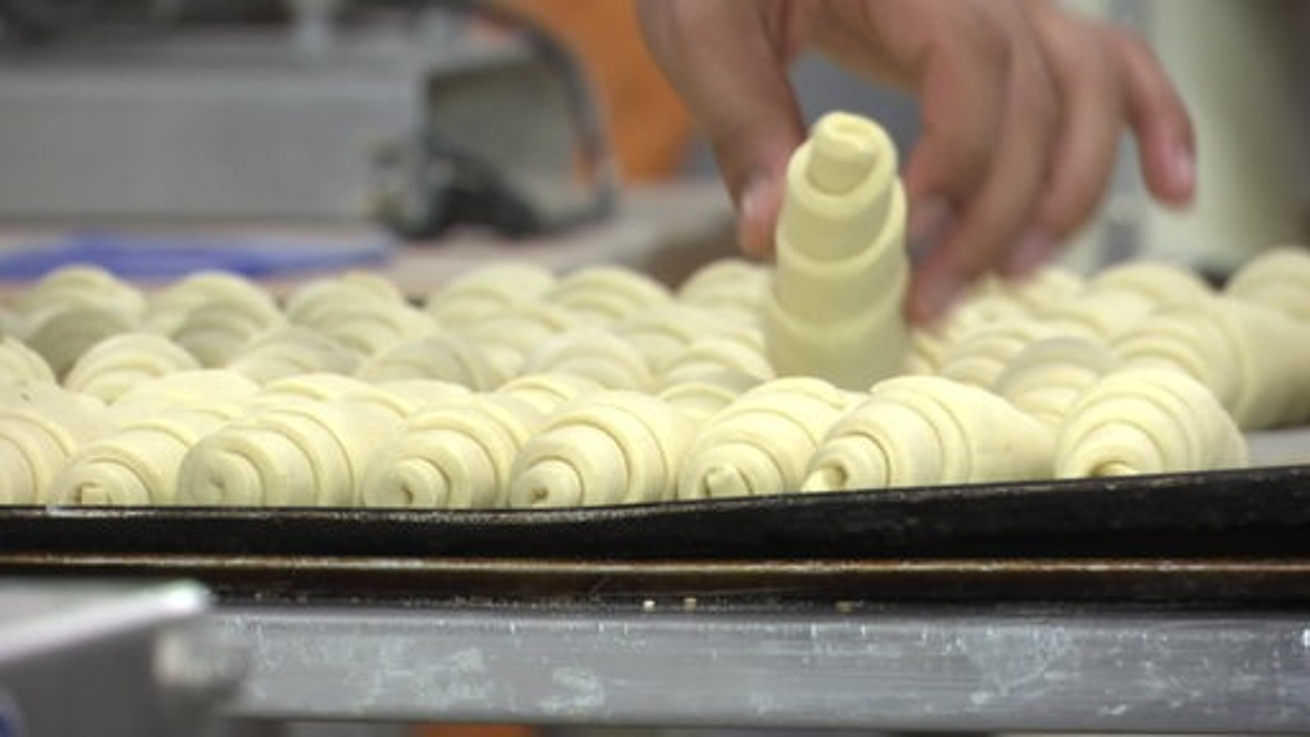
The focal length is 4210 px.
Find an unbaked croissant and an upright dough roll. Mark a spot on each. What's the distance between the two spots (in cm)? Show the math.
Unbaked croissant: pixel (930, 438), depth ≈ 140.1 cm
Upright dough roll: pixel (840, 259), depth ≈ 151.9 cm
Gap in the image plane ≈ 6.7 cm
Depth gap = 151.9 - 140.1 = 11.8 cm
Distance = √(gap in the image plane² + depth gap²) = √(6.7² + 11.8²) = 13.6 cm
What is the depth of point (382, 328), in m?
1.711
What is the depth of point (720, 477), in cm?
139.5
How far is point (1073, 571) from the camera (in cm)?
127.8
